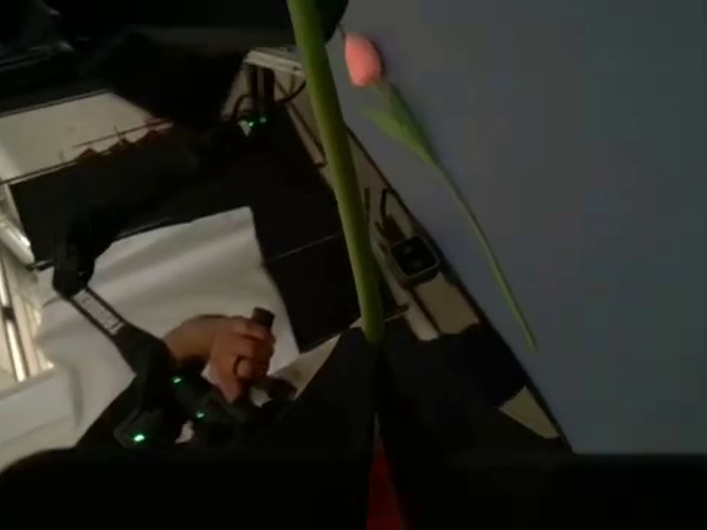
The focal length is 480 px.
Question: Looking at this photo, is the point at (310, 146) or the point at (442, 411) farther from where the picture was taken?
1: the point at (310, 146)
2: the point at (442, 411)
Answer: 1

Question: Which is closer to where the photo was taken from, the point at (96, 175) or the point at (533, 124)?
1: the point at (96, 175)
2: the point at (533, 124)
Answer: 2

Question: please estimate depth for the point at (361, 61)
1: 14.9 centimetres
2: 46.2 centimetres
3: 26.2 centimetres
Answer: 2

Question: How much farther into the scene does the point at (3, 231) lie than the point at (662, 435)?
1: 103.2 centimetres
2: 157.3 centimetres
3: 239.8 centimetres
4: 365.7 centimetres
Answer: 4

